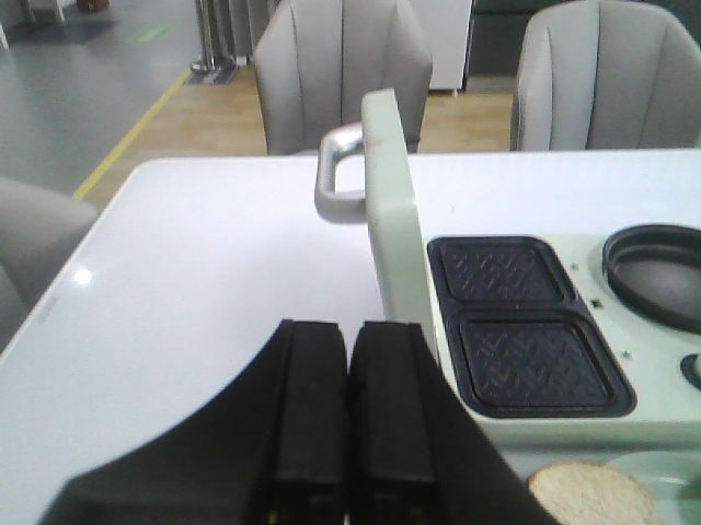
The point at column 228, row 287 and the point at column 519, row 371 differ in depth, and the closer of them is the point at column 519, row 371.
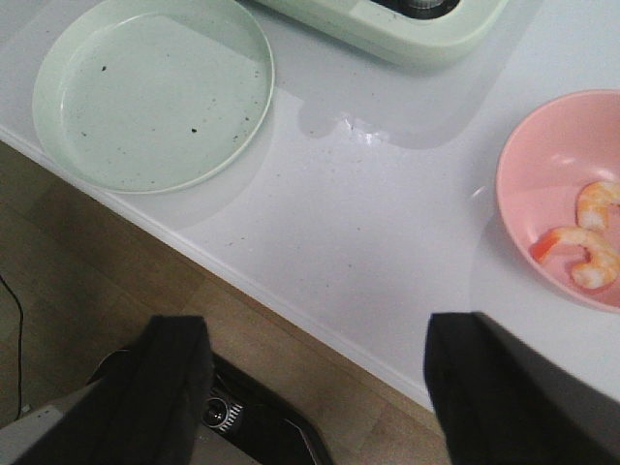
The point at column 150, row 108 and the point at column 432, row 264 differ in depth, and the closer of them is the point at column 432, row 264.
